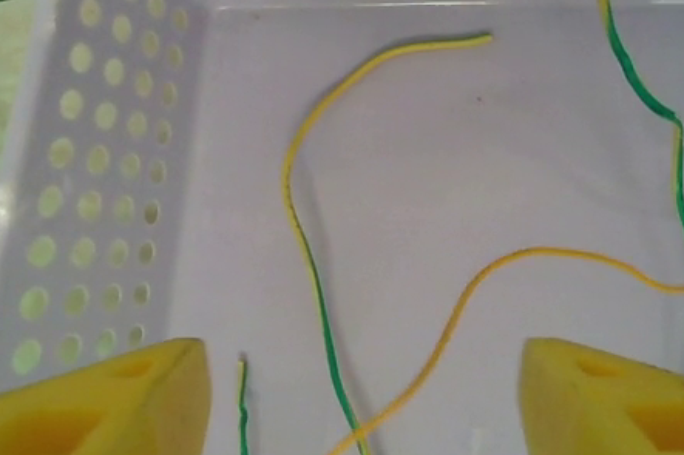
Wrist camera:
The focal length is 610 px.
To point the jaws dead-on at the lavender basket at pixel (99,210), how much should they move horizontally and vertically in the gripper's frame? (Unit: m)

Left by 0.085 m / down by 0.033 m

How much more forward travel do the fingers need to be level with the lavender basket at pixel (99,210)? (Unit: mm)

98 mm

